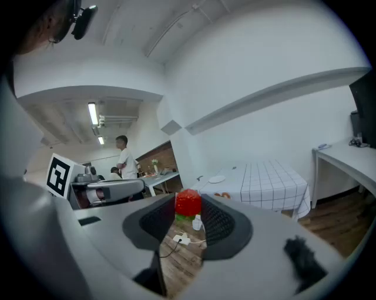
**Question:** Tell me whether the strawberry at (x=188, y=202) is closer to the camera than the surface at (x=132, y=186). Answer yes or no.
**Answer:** Yes

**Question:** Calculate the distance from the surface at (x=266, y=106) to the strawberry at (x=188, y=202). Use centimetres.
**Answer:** 120.0cm

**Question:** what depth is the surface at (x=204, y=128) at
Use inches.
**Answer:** 51.4in

